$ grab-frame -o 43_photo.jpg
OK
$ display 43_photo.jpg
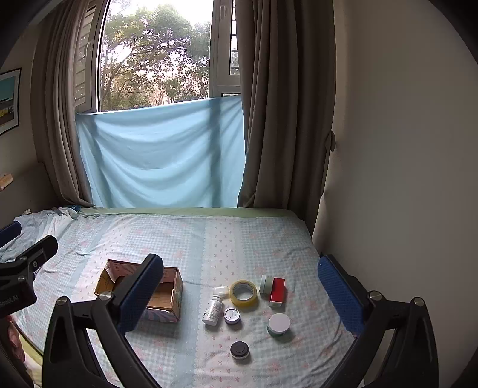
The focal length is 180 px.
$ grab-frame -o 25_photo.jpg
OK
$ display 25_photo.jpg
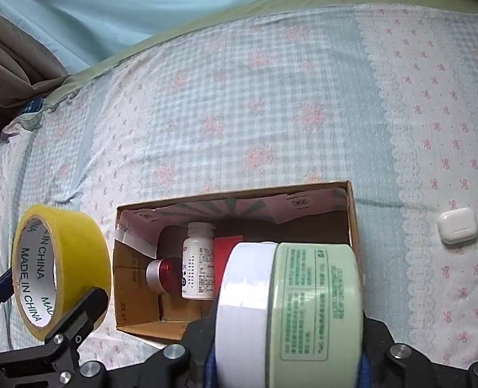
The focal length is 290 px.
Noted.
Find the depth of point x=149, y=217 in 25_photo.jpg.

Roughly 41.7 cm from the viewpoint.

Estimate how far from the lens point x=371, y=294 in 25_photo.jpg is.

Maybe 32.5 cm.

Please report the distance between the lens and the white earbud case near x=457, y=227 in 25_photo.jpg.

Looks like 29.0 cm.

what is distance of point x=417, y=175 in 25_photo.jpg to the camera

Depth: 34.0 cm.

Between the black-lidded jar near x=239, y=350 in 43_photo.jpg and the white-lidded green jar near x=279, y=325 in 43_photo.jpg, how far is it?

It comes to 14.3 cm.

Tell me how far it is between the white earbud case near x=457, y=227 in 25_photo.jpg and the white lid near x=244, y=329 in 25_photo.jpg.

The distance is about 34.8 cm.

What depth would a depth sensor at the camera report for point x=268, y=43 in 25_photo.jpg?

It's 50.4 cm away.

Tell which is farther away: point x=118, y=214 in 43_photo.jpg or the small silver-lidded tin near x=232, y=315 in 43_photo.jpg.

Point x=118, y=214 in 43_photo.jpg is further.

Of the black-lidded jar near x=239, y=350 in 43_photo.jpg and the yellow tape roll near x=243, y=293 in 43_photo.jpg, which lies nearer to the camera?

It looks like the black-lidded jar is nearer.

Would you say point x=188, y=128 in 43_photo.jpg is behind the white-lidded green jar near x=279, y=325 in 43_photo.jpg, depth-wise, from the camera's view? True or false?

true

